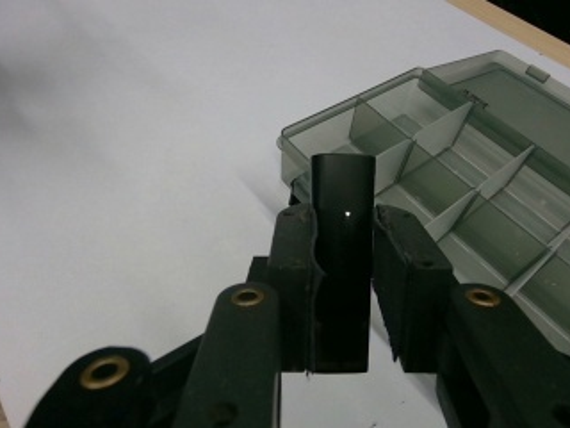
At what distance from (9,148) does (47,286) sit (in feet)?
0.368

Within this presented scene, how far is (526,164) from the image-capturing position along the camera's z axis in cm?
24.3

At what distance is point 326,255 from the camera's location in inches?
3.53

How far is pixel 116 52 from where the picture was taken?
33.4 centimetres

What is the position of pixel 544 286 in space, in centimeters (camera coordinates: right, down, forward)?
(14.1, 3.9, 20.0)

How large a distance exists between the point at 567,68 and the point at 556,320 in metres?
0.284

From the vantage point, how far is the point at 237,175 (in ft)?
0.852

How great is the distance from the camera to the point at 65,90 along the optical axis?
30.2 centimetres

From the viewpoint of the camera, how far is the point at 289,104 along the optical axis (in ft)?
1.006

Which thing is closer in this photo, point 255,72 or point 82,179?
point 82,179

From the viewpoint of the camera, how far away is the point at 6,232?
22.6 centimetres

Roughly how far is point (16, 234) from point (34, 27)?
0.728 feet

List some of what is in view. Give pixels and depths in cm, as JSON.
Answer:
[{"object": "black cylinder", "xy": [342, 232], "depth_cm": 8.9}]

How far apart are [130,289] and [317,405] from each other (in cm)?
11.2

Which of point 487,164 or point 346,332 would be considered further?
point 487,164

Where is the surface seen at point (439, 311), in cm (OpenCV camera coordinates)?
(2.8, 1.8, 6.9)

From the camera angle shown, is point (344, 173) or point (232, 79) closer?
point (344, 173)

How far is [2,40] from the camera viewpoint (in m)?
0.334
